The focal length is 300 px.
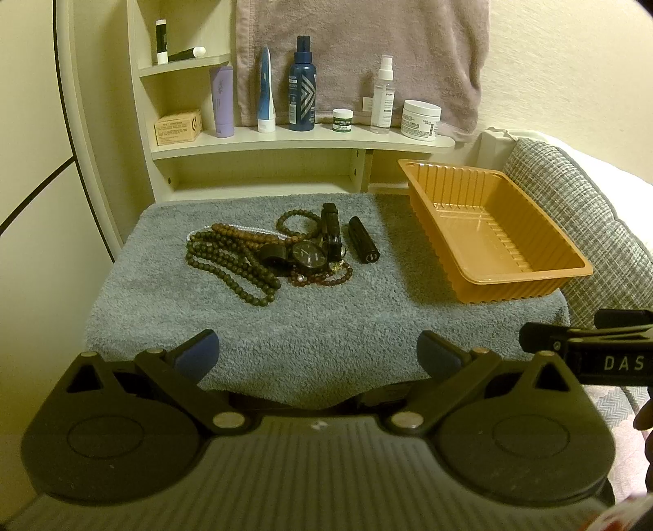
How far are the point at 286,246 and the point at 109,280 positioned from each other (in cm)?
22.1

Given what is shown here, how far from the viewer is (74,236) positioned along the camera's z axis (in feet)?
1.322

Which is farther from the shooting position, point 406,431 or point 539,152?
point 539,152

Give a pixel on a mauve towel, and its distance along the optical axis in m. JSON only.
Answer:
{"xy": [360, 53], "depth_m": 0.389}

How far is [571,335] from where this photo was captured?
0.113 metres

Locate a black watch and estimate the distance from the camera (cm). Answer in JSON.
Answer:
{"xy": [308, 255], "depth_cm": 32.2}

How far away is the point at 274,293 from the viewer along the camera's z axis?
0.995 ft

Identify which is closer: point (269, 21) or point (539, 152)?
point (269, 21)

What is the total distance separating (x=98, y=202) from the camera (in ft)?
1.496

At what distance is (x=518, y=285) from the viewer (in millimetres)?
275

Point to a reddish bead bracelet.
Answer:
(326, 278)

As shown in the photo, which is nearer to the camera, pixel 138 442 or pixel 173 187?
pixel 138 442

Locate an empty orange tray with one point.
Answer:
(526,269)

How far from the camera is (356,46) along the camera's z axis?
1.251ft

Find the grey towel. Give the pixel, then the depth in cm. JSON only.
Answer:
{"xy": [326, 322], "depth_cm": 28.0}

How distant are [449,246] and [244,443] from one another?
0.274 meters

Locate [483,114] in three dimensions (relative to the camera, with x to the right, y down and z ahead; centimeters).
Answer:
(33.9, -29.5, 50.7)

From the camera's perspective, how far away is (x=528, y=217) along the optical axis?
37.3 cm

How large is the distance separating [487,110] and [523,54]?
166mm

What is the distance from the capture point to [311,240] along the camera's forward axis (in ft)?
1.221

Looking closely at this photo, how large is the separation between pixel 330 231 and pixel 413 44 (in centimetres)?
34.3

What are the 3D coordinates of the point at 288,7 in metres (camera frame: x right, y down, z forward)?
(-0.044, -0.364, 0.330)

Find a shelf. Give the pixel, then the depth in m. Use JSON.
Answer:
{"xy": [302, 143], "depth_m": 0.402}
